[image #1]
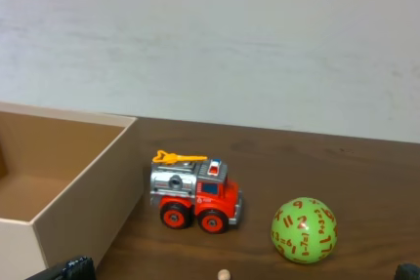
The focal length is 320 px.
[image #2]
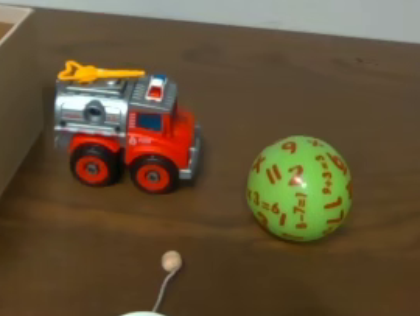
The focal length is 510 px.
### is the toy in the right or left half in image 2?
right

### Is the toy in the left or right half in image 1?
right

